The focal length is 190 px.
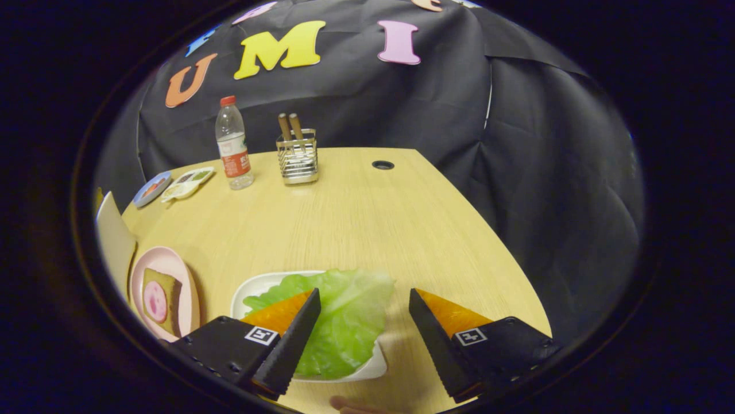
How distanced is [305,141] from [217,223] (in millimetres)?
240

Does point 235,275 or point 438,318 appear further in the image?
point 235,275

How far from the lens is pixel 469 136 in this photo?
25.91 inches

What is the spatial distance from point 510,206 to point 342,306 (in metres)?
0.71

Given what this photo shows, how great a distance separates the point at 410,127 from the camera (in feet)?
2.24

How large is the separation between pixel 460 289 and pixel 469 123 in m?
0.75

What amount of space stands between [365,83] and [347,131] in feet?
0.79

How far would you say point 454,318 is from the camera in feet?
0.29

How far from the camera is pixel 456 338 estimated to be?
2.42 inches

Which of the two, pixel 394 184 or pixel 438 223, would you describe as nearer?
pixel 438 223

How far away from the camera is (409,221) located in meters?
0.29

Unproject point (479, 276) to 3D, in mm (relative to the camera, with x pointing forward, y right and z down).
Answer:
(202, 142, 101)

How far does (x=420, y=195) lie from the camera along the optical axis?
0.36 m

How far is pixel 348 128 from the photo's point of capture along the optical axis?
0.65 m

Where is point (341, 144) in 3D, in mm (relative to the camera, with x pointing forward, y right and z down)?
(689, -125, -300)

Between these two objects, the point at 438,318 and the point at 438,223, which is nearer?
the point at 438,318

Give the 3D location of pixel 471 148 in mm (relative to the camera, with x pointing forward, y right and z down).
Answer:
(692, 435, -316)

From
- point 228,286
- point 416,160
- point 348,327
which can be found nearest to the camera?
point 348,327

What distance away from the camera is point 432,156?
0.76 m

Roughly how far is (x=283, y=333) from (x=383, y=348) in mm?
111

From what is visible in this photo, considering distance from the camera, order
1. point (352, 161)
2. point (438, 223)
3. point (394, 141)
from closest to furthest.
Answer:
1. point (438, 223)
2. point (352, 161)
3. point (394, 141)

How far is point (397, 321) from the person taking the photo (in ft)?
0.51

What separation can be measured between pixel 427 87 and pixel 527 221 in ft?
2.31
